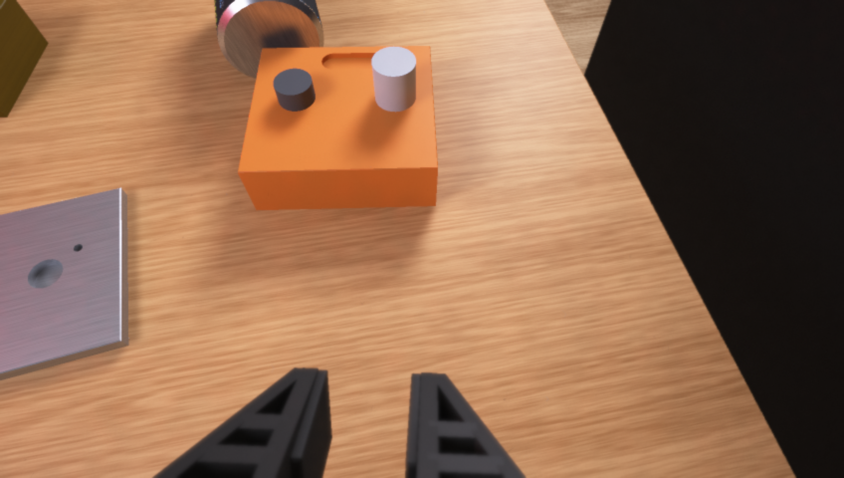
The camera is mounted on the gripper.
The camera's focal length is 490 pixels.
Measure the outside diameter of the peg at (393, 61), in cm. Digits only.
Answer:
2.7
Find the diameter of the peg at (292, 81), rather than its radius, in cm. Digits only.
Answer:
2.4
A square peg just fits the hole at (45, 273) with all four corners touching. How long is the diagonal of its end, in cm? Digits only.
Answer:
1.9
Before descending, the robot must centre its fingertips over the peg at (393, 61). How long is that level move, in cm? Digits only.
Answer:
22.4
